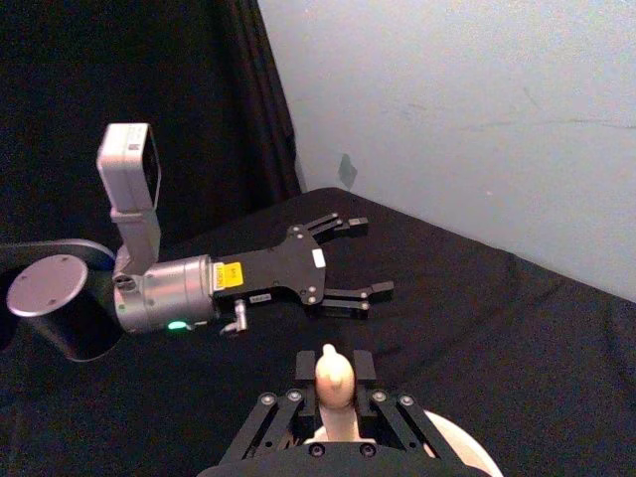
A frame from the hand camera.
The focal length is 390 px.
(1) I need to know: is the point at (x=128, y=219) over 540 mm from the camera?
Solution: no
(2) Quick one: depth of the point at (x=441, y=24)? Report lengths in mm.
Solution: approx. 470 mm
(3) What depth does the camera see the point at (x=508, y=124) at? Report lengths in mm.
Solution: approx. 448 mm
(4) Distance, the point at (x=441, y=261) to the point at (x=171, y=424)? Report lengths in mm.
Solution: approx. 377 mm
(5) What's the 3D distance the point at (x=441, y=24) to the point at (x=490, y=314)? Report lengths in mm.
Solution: approx. 348 mm
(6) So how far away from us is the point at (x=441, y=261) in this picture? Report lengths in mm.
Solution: approx. 531 mm
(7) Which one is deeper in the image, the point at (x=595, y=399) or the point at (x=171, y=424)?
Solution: the point at (x=171, y=424)
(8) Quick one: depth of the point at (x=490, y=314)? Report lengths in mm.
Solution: approx. 425 mm
